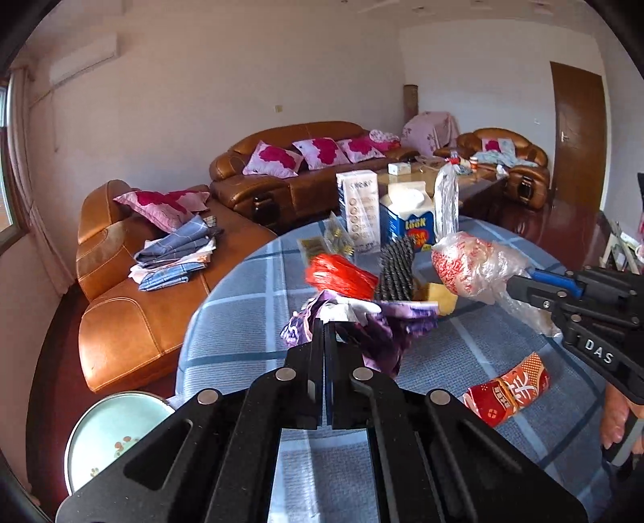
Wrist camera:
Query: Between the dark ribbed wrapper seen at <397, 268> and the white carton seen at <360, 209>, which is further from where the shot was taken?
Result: the white carton
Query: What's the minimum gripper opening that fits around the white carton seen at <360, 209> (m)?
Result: 0.06 m
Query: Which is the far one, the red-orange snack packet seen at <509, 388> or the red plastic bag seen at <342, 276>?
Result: the red plastic bag
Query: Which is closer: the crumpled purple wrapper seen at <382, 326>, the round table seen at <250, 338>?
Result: the crumpled purple wrapper
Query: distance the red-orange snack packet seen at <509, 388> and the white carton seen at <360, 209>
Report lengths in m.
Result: 0.31 m
